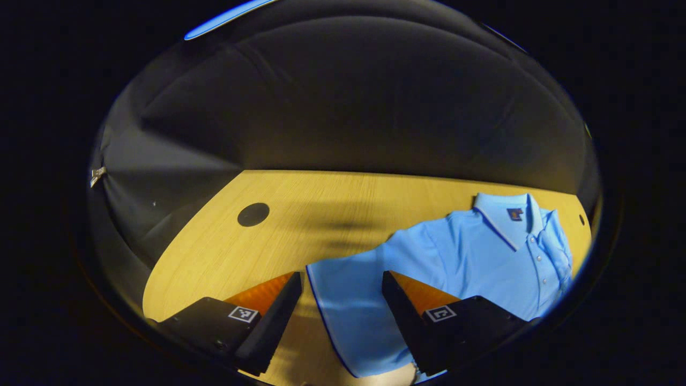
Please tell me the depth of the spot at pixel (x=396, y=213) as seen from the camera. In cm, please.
Roughly 20.2 centimeters from the viewpoint.
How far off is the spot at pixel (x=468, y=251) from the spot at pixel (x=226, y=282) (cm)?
I get 27.4 centimeters.
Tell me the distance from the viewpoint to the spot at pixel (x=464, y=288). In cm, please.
About 12.3 centimeters.
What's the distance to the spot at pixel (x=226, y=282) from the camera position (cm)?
Estimated at 12.8 centimeters.
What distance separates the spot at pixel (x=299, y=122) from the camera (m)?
Around 0.207 meters.
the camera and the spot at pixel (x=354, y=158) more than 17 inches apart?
No
